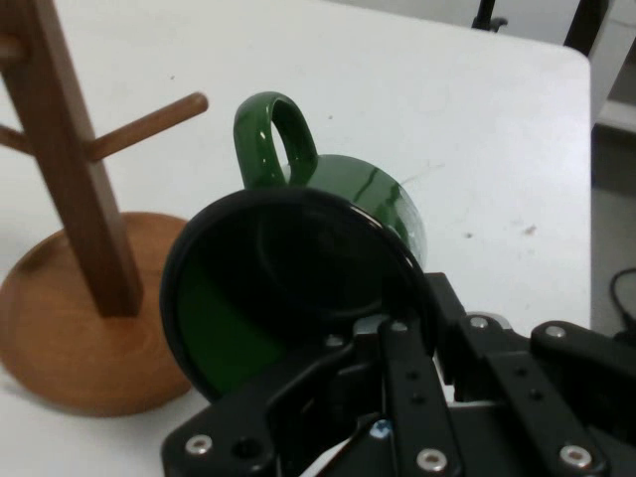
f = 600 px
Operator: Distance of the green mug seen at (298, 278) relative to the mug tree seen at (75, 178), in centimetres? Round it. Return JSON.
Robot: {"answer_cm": 11}
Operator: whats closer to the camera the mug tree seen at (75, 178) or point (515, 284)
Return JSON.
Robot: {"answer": "mug tree seen at (75, 178)"}
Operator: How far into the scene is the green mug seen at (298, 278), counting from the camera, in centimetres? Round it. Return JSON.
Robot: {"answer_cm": 25}
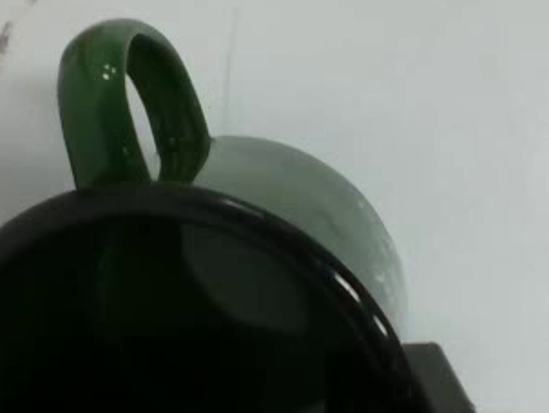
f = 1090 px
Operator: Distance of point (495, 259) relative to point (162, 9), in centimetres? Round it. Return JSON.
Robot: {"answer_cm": 12}
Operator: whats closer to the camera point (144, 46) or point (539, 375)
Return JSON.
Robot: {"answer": "point (144, 46)"}
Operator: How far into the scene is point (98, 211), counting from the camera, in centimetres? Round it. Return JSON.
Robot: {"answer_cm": 18}
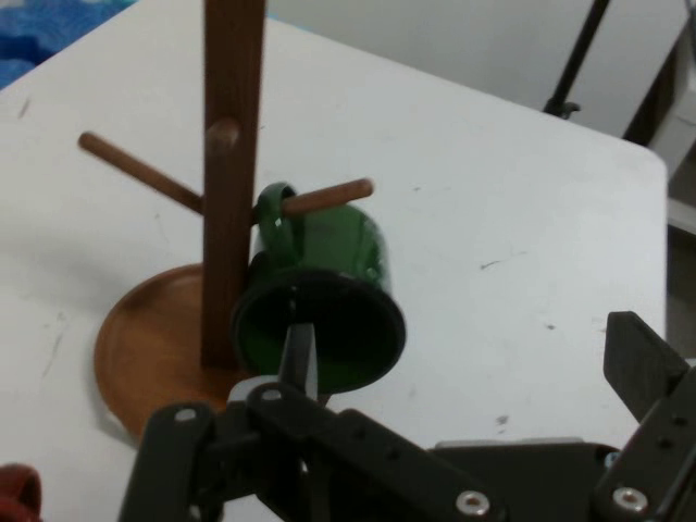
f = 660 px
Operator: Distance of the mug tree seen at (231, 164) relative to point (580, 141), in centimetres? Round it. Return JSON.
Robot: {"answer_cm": 49}
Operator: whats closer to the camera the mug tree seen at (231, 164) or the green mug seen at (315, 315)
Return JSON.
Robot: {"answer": "mug tree"}
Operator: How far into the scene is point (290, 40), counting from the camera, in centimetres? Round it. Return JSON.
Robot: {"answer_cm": 71}
